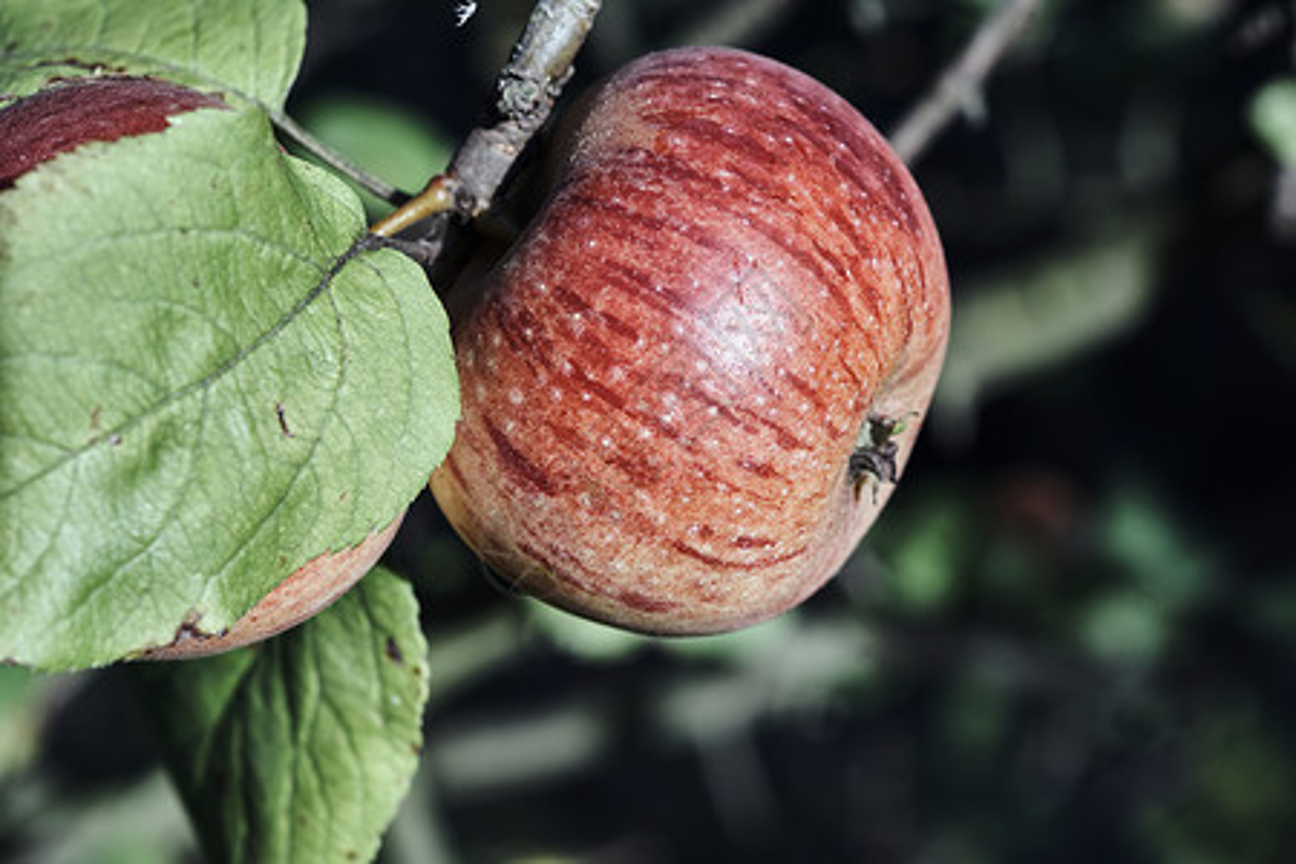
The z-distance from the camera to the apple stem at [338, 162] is 29.7cm.
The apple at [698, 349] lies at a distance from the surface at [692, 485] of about 1.7cm.
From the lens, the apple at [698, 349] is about 27.0cm away.
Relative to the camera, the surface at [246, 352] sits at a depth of 25.1cm.
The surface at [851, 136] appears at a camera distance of 29.0cm.
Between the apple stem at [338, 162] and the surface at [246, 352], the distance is 5.3cm.
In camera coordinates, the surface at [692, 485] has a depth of 27.4cm.
